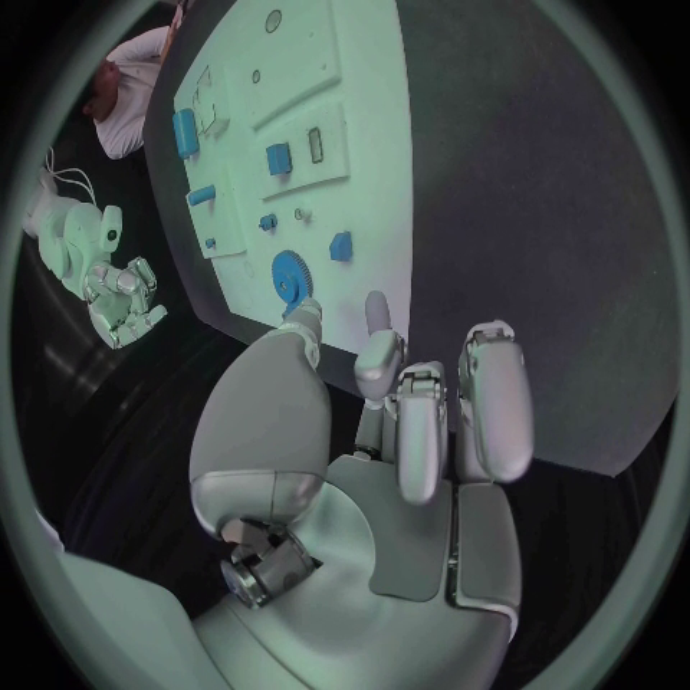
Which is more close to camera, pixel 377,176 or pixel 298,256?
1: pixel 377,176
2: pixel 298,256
1

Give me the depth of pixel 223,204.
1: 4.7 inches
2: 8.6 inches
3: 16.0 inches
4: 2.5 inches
2

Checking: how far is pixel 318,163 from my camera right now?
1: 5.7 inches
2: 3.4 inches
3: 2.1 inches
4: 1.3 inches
1

